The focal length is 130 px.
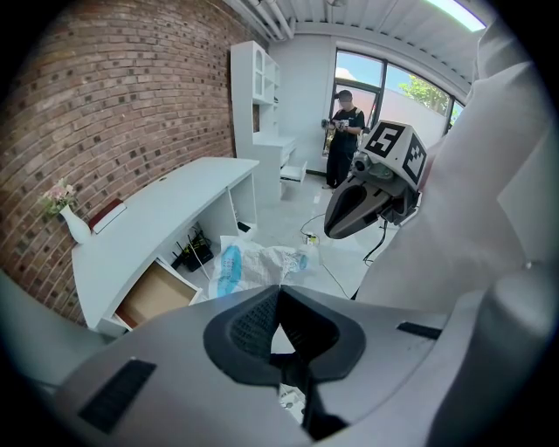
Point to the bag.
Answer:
[263,263]

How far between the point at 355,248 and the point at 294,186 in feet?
5.524

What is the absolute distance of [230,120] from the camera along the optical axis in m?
1.544

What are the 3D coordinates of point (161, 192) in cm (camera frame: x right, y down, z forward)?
(-80.1, -19.3, 68.2)

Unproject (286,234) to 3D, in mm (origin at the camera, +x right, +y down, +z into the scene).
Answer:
(46, 160, 1639)

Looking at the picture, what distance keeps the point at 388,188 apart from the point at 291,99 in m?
3.352

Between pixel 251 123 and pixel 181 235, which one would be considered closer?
pixel 181 235

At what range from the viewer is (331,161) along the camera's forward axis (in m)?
2.370

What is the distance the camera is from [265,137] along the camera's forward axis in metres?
2.149

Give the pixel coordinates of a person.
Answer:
(345, 140)

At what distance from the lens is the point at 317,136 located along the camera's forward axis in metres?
2.705

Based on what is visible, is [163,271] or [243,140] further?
[243,140]

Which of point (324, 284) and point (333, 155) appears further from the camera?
point (333, 155)

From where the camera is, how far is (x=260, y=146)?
1.669 m

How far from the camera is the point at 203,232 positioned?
1.417 metres

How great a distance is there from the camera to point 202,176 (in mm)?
855

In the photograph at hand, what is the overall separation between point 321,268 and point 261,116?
275.1 cm

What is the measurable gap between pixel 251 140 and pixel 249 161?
0.803 meters

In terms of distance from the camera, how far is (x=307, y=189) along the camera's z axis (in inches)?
99.90
